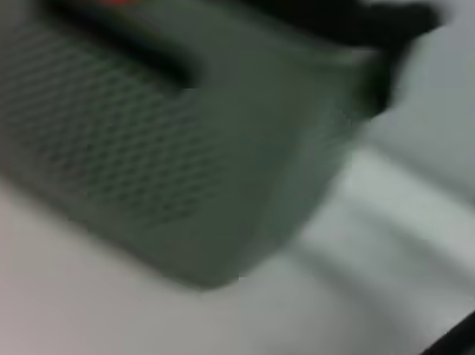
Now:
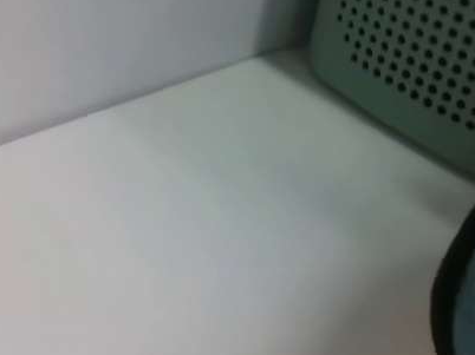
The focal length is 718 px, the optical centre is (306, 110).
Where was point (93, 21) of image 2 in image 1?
out of view
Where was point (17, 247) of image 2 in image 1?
out of view
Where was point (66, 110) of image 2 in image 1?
out of view
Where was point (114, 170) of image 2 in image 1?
out of view
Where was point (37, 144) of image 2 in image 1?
out of view
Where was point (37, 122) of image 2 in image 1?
out of view
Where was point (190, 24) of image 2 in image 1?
out of view
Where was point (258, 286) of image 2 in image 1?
out of view
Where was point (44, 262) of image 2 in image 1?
out of view
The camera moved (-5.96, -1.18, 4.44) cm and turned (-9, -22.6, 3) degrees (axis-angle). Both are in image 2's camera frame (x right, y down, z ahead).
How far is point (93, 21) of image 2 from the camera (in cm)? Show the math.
In image 1: out of view, so can't triangulate
Estimated depth ≈ 38.7 cm
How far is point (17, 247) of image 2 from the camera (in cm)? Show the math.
In image 1: out of view, so can't triangulate
Estimated depth ≈ 32.0 cm
